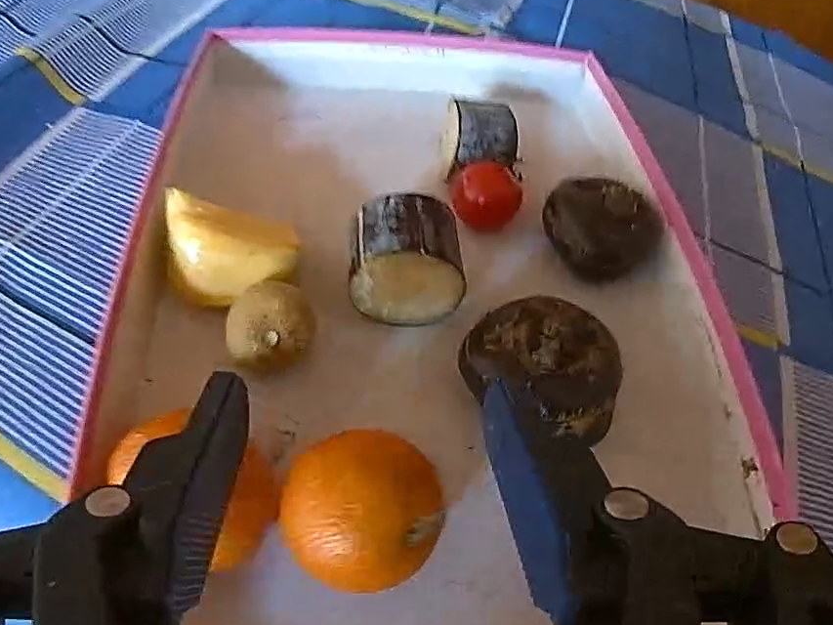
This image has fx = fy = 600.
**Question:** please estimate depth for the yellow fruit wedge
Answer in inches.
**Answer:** 7.0 inches.

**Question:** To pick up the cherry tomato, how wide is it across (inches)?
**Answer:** 1.0 inches.

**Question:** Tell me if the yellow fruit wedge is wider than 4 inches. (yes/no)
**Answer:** No.

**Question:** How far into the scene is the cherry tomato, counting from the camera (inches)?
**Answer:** 8.4 inches.

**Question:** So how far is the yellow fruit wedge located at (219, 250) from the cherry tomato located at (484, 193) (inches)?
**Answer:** 3.8 inches.

